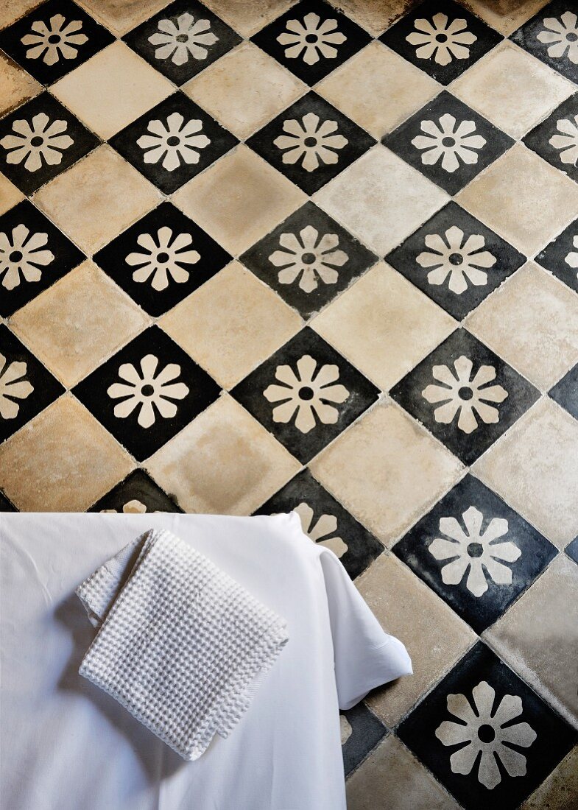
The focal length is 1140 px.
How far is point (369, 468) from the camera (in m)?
1.841
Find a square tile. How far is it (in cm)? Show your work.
Pixel: (474, 553)
Edge pixels: (421, 519), (528, 585)
Apparent size = √((528 - 421)² + (585 - 519)²) = 126 px
Physical size ≈ 19.7 cm
Distance = focal length · physical size / apparent size = 1140 · 19.7 / 126 = 178.2 cm
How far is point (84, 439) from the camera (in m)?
1.881
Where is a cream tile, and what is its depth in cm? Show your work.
Pixel: (414, 630)
Edge pixels: (392, 556), (420, 696)
Apparent size = √((420 - 392)² + (696 - 556)²) = 143 px
Physical size ≈ 21.9 cm
Distance = focal length · physical size / apparent size = 1140 · 21.9 / 143 = 174.6 cm
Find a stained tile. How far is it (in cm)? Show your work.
Pixel: (146, 393)
Edge pixels: (91, 412), (205, 372)
Apparent size = √((205 - 91)² + (412 - 372)²) = 121 px
Physical size ≈ 20.1 cm
Distance = focal length · physical size / apparent size = 1140 · 20.1 / 121 = 189.4 cm
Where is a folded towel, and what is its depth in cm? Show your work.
Pixel: (177, 641)
Edge pixels: (120, 551), (233, 727)
Apparent size = √((233 - 120)² + (727 - 551)²) = 209 px
Physical size ≈ 23.6 cm
Distance = focal length · physical size / apparent size = 1140 · 23.6 / 209 = 128.7 cm
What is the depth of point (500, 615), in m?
1.747
